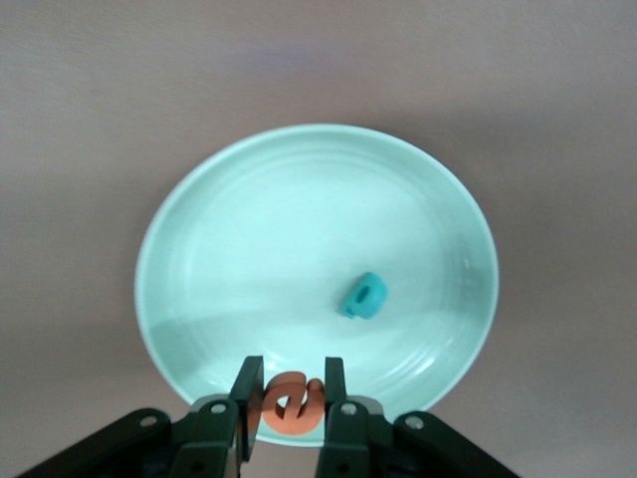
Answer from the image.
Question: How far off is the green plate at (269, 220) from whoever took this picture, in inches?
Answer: 8.5 inches.

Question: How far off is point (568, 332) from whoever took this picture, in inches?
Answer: 10.4 inches.

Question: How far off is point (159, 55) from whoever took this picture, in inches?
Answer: 7.4 inches.

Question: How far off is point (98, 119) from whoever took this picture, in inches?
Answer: 7.7 inches.

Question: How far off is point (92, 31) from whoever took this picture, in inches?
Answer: 7.2 inches.

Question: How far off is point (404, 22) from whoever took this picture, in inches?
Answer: 7.5 inches.

